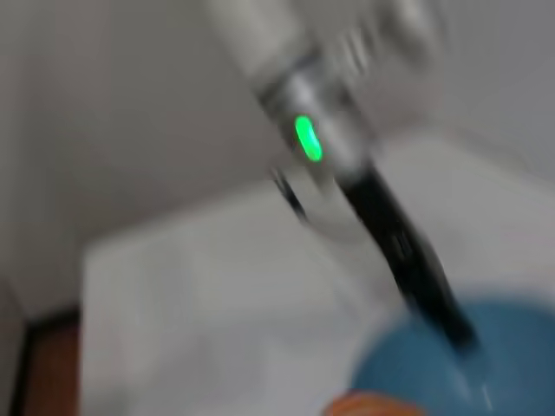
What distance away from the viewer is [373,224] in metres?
0.365

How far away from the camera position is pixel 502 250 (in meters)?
0.572

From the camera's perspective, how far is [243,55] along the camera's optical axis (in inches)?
13.57

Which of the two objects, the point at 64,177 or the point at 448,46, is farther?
the point at 64,177

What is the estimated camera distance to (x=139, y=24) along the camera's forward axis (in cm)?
108.5

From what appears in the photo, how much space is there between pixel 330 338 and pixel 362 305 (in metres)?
0.054

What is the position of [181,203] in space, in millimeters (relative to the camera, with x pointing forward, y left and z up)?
(1305, 253, 15)

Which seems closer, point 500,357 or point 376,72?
point 500,357

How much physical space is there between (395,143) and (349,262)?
0.344 metres

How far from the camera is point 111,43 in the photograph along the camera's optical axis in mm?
1099

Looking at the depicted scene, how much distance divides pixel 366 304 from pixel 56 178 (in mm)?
965

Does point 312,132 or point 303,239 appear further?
point 303,239

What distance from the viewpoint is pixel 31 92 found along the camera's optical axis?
3.747 ft

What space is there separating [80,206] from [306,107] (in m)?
1.091

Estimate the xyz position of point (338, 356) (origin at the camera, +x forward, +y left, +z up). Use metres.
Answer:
(0.486, -0.051, -0.136)

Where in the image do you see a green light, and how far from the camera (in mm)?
(305, 139), 346 mm

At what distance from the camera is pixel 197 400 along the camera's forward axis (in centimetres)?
47.7

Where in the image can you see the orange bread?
(368, 406)

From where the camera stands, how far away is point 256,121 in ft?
3.932

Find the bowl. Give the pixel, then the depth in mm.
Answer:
(416, 373), 436 mm
